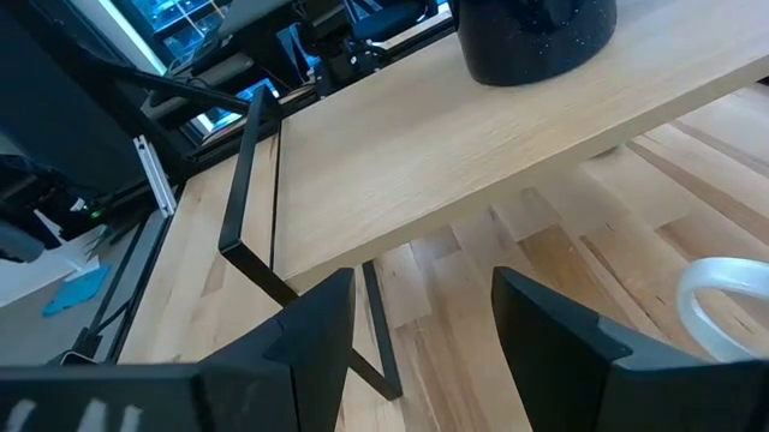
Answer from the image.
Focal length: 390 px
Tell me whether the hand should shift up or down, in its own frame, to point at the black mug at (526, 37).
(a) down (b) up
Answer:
b
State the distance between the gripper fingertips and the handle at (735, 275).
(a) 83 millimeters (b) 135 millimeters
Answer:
b
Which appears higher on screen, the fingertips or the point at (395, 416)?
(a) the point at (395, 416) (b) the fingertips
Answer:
b
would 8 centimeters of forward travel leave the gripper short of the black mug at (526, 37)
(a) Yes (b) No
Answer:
a
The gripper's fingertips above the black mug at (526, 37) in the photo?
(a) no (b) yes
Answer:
a
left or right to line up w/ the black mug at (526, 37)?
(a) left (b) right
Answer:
b
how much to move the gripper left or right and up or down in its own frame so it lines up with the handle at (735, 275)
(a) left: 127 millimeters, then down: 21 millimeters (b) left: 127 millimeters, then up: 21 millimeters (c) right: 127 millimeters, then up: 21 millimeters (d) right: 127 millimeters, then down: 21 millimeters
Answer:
d
